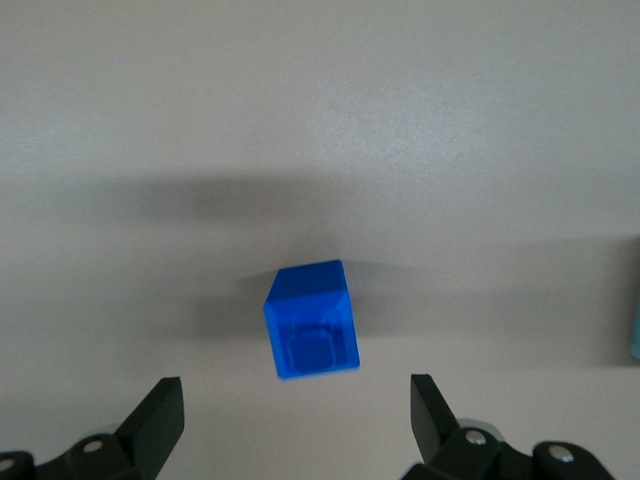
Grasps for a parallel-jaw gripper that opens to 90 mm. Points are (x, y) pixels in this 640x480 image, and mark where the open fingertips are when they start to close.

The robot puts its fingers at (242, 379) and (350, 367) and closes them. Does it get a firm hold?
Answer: No

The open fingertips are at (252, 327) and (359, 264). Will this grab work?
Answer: Yes

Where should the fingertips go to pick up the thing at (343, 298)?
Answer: [[258, 324], [369, 307]]

